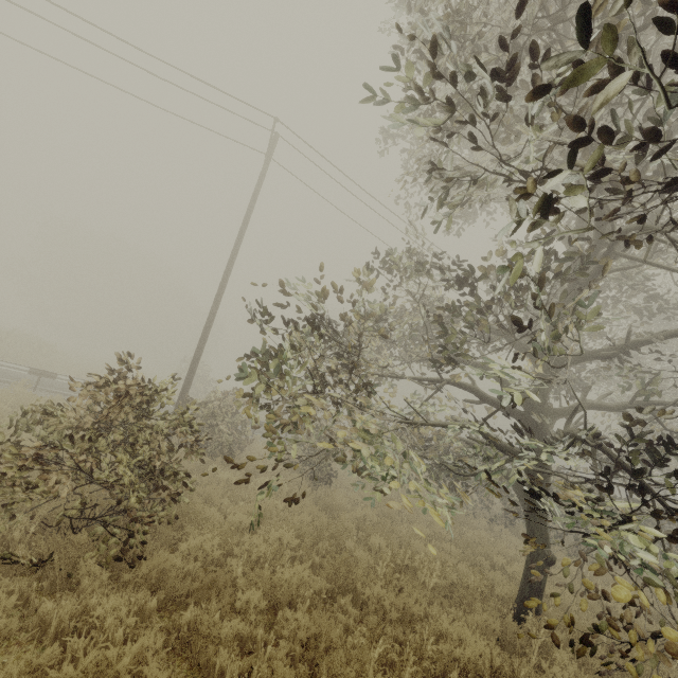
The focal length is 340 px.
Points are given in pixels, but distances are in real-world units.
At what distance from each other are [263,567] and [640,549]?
17.8 ft

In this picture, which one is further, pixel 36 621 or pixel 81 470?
pixel 81 470

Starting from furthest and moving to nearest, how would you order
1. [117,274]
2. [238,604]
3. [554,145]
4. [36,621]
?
[117,274] > [238,604] > [36,621] > [554,145]

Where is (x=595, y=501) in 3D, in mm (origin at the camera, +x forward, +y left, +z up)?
(3385, -2565, -1624)

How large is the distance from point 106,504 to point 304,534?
4.00 metres

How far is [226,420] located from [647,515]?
10.9 m

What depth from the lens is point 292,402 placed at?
530 cm

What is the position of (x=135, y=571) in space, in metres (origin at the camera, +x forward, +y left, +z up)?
(4.58, 2.76, -3.14)

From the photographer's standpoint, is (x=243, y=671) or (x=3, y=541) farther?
(x=3, y=541)

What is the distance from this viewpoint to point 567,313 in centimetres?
397

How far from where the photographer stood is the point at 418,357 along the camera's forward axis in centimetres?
950

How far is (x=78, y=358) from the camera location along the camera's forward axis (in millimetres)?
32719

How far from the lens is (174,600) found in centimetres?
479

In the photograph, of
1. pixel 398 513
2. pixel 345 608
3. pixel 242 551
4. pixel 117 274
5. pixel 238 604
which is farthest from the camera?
pixel 117 274

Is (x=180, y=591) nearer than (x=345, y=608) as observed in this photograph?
Yes

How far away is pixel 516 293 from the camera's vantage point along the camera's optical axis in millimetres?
5027

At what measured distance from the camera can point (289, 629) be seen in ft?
14.6

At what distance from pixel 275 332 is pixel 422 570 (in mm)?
5712
